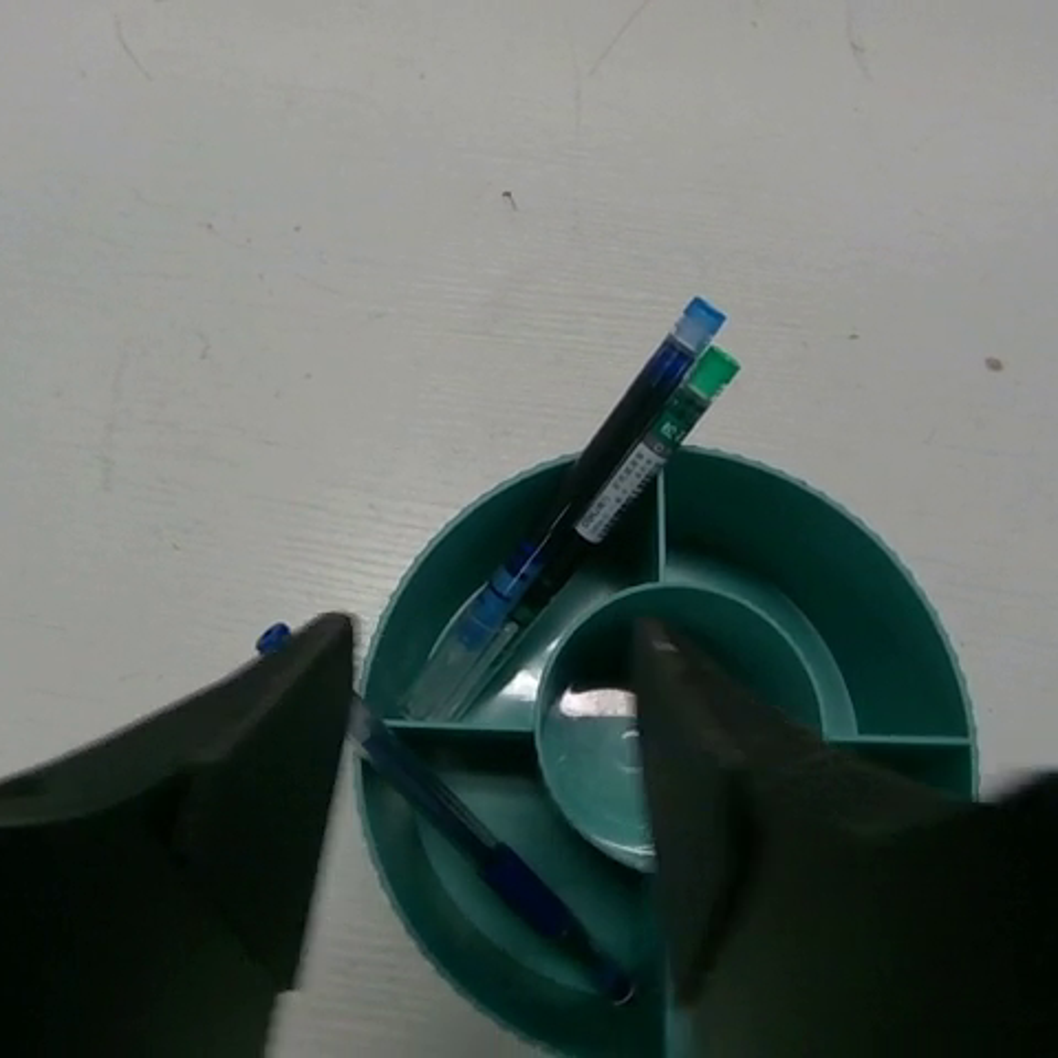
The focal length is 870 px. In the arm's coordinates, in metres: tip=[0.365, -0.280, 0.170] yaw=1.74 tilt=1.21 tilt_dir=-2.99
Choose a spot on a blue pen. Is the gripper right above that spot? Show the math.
Blue pen: pixel (384, 750)
Spot straight below the gripper: (489, 715)
Error right in the image ≈ -0.025 m
Error up in the image ≈ -0.014 m
Image right, in the arm's axes = (cos(yaw), sin(yaw)) = (cos(1.74), sin(1.74)) = (-0.168, 0.986)
Image up, in the arm's axes = (-sin(yaw), cos(yaw)) = (-0.986, -0.168)
Move = error right × image right + error up × image up = -0.025 × (-0.168, 0.986) + (-0.014) × (-0.986, -0.168) = (0.018, -0.022) m
Goal = tip + move = (0.365, -0.280) + (0.018, -0.022) = (0.383, -0.302) m
Distance to move = √(0.018² + (-0.022)²) = 0.028 m
Lined up (within 0.02 m)? 0.028 ≥ 0.02, so no
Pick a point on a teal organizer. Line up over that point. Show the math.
Teal organizer: pixel (737, 552)
Spot straight below the gripper: (489, 715)
Error right in the image ≈ 0.079 m
Error up in the image ≈ 0.052 m
Image right, in the arm's axes = (cos(yaw), sin(yaw)) = (cos(1.74), sin(1.74)) = (-0.168, 0.986)
Image up, in the arm's axes = (-sin(yaw), cos(yaw)) = (-0.986, -0.168)
Move = error right × image right + error up × image up = 0.079 × (-0.168, 0.986) + 0.052 × (-0.986, -0.168) = (-0.065, 0.069) m
Goal = tip + move = (0.365, -0.280) + (-0.065, 0.069) = (0.300, -0.211) m
Distance to move = √((-0.065)² + 0.069²) = 0.095 m
Already lined up (within 0.02 m)? 0.095 ≥ 0.02, so no
